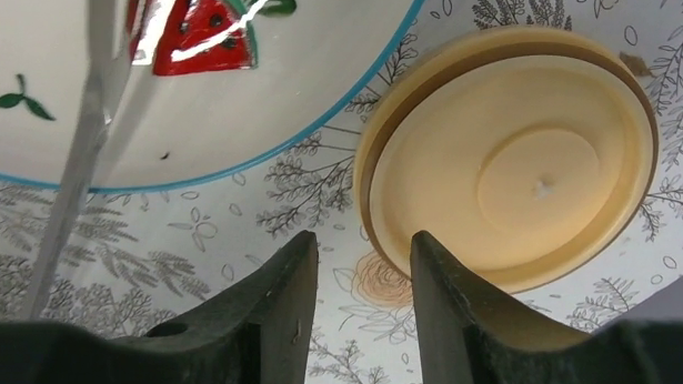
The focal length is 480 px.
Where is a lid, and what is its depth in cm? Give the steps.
Pixel: (506, 153)
Edge pixels: (365, 132), (648, 180)
Span in the image = √((648 − 365)² + (180 − 132)²) = 287 px
Physical span ≈ 10.9 cm
Distance = focal length × physical span ÷ span in the image = 480 × 10.9 ÷ 287 = 18.2 cm
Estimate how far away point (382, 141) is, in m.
0.163
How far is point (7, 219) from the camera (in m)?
0.183
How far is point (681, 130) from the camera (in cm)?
18.9
